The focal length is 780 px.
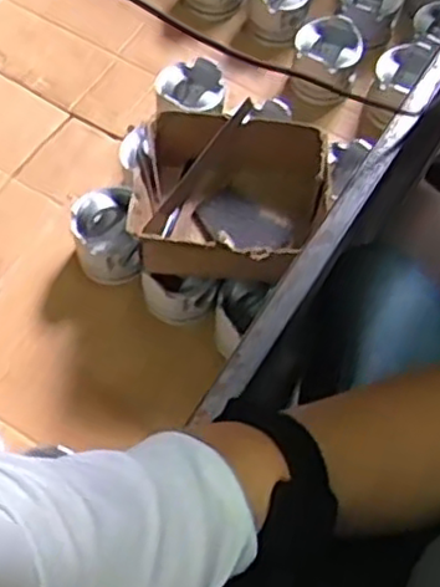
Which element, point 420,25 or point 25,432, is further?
point 420,25

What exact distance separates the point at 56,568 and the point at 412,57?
3.068 ft

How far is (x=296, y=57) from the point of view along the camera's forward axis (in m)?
1.05

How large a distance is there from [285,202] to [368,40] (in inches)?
11.76

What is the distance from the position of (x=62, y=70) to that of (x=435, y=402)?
85.0 centimetres

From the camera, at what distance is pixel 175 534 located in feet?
0.93

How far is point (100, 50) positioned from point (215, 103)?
0.737 feet

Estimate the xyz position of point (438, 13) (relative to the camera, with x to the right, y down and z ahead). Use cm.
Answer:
(31.5, -40.2, 108.4)

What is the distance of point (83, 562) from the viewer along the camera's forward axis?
0.25 metres

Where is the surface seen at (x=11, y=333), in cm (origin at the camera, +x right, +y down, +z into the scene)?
(-23.9, 4.5, 91.6)

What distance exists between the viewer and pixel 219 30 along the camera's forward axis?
3.769ft

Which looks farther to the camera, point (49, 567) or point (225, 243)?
point (225, 243)

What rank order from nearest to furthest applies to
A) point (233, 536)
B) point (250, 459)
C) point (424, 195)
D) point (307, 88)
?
point (233, 536), point (250, 459), point (307, 88), point (424, 195)

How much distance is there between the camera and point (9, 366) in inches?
35.45

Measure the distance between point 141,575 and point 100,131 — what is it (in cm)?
86.6

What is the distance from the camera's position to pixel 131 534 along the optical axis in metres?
0.27

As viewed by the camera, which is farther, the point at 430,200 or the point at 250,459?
the point at 430,200

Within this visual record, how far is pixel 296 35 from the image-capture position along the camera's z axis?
104.4 cm

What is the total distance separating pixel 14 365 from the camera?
2.956 ft

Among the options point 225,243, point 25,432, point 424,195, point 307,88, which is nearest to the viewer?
point 225,243

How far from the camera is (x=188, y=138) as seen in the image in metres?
0.87

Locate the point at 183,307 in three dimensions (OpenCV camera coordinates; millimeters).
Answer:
(-41, 15, 891)

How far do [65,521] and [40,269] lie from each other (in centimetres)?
73.8
